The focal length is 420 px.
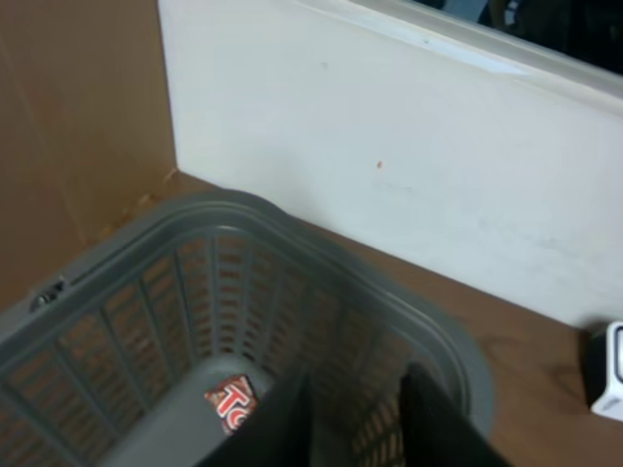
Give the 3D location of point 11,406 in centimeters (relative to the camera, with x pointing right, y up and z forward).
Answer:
(-21.1, -12.2, 31.6)

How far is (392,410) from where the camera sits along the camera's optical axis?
0.377 m

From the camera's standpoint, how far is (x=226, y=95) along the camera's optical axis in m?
0.654

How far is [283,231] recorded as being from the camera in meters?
0.374

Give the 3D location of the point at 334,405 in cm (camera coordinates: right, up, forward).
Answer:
(2.5, -18.7, 45.7)

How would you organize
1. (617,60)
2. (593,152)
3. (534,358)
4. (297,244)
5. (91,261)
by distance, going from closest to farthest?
1. (91,261)
2. (297,244)
3. (617,60)
4. (593,152)
5. (534,358)

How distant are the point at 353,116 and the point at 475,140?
0.169 metres

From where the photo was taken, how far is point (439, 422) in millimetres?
63

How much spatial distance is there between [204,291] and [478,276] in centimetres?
45.9

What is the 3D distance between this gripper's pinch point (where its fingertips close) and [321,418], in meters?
0.433

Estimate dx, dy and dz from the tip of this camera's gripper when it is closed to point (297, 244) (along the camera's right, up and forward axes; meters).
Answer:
(-0.019, 0.024, 0.276)

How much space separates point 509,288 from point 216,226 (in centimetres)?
51.3

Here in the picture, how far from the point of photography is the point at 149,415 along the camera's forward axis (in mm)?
486

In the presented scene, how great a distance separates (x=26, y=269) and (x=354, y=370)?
45.5 cm

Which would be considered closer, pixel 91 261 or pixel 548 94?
pixel 91 261

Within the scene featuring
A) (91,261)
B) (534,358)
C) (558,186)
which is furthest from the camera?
(534,358)

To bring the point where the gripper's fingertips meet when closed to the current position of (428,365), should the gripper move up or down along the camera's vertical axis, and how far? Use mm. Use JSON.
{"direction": "down", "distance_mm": 73}

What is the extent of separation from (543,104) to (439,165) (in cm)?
15.5

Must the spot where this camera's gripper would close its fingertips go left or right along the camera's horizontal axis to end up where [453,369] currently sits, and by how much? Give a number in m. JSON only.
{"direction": "right", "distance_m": 0.099}

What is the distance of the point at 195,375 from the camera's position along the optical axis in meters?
0.523

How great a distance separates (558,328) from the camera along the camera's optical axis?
66.4cm

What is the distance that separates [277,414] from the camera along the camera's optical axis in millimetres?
69

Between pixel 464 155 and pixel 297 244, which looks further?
pixel 464 155

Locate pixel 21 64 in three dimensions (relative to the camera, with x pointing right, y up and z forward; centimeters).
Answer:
(-29.7, 17.4, 46.1)

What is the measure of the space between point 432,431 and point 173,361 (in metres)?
0.464

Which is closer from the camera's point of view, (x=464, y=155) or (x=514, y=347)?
(x=464, y=155)

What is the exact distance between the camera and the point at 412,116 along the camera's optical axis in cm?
54.9
